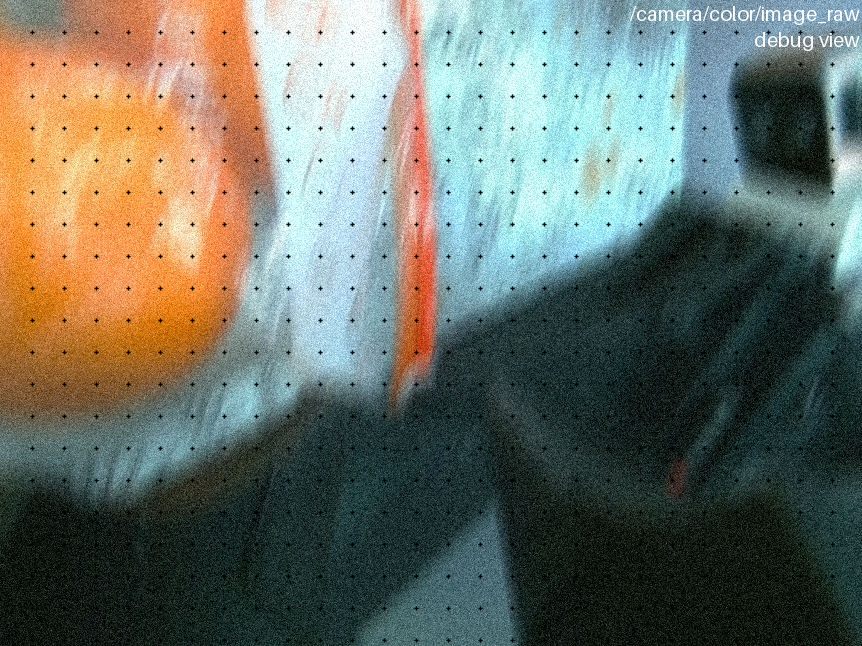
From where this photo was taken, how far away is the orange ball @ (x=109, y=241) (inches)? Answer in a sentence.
Measured from the camera, the orange ball @ (x=109, y=241) is 3.5 in away.
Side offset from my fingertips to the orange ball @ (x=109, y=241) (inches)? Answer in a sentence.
In the left-right direction, the orange ball @ (x=109, y=241) is displaced from the claw by 2.0 in to the left.
